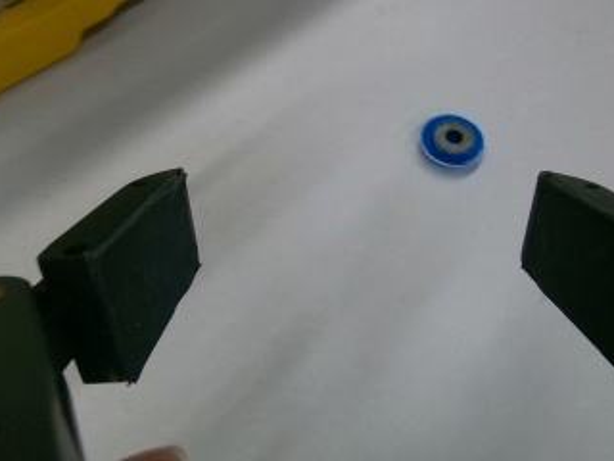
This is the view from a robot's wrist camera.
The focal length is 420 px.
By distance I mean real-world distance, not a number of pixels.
Between point (359, 45) and point (497, 310), the distance is 152 mm.
Between point (41, 125) and point (244, 48), the distance is 106 mm.
Between point (499, 363) and point (323, 292), the distance is 72 mm.
Between point (497, 310) and point (41, 125), the more distant from the lens is point (41, 125).
The nearer to the camera, of point (499, 363) and point (244, 48), is point (499, 363).
